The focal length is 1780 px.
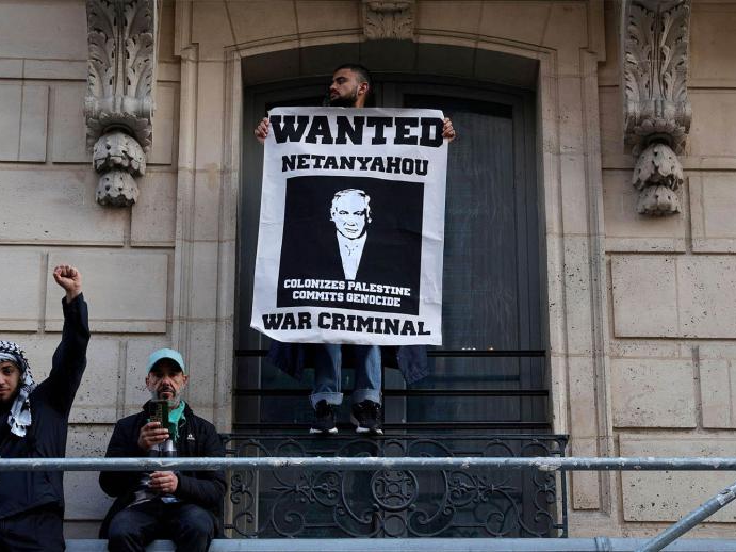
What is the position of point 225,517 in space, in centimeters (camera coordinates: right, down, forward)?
(-92, 155, 1140)

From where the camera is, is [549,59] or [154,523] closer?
[154,523]

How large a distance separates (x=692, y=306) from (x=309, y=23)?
10.9ft

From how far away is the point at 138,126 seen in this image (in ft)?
39.4

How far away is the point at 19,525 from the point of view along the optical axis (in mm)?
10041

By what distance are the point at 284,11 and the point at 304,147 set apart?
1.27 metres

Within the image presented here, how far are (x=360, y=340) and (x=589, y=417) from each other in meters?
1.61

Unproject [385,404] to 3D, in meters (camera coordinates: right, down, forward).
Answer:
(0.12, 0.87, 12.05)

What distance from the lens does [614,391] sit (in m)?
11.7

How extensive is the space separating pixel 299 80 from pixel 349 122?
1.14 metres

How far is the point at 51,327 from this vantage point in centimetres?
1180

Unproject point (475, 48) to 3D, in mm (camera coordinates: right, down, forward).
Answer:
(763, -1612, 12599)

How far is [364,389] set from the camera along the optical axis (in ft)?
36.9

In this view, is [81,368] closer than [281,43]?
Yes

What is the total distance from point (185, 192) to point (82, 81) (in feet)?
3.69

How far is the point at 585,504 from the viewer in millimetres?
11408

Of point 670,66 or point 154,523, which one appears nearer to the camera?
point 154,523

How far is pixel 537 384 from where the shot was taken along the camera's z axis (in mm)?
12102

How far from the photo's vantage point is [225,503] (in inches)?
449

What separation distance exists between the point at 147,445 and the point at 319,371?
4.56 feet

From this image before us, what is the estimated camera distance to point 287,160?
1184 centimetres
